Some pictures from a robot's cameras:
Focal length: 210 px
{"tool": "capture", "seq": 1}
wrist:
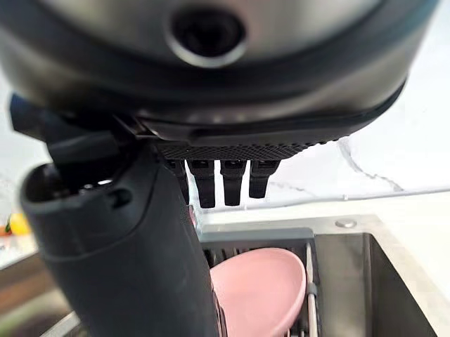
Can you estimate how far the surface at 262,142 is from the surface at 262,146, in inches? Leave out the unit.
0.2
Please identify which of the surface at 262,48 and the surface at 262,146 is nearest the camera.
surface at 262,48
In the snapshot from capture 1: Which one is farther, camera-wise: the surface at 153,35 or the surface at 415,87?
surface at 415,87
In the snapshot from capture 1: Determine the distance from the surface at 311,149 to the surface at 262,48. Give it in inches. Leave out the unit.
17.3
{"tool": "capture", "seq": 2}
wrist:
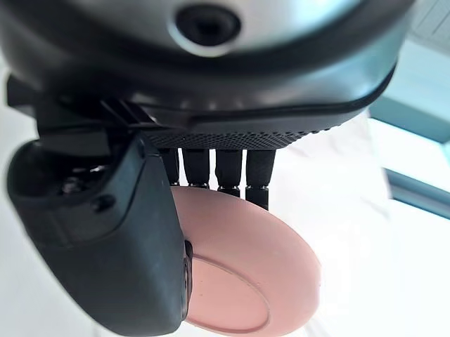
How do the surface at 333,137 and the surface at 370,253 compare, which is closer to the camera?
surface at 370,253
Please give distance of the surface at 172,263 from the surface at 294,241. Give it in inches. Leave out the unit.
2.9
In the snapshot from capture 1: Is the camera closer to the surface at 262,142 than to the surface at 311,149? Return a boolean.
True
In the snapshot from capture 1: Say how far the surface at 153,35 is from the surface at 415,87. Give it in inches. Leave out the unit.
18.8
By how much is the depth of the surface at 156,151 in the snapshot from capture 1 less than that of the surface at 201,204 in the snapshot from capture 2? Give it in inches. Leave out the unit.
2.0
